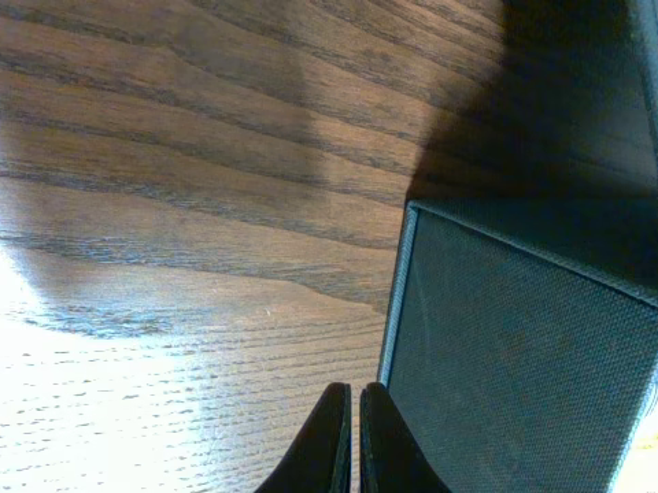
So which is further, point 564,108 or point 69,155? Answer in a sentence.
Point 564,108 is the farther one.
Is the distance from the camera to point 111,260 smaller than the distance from the camera to point 363,327? Write 1 for yes and 0 for no.
1
Distance between point 363,327 and point 222,171 please
Answer in centimetres. Tell me briefly.
Close to 7.2 cm.
please estimate depth for point 222,171
Answer in centimetres. Tell me briefly.
Maybe 11.3 cm.
How far is point 69,155 away from point 564,108 in centimetres? Tell me briefly.
roughly 15.9 cm
Find the distance between point 318,249 and the camera. Answer in centimetres. Tell me briefly.
Close to 13.4 cm.
For the log: distance between point 550,118 and point 318,249 in centimetres? Tell me briefly.
approx 10.0 cm
Estimate the distance from the camera to point 550,118. Answer in centimetres. Tell me briefly.
15.9 cm or so.
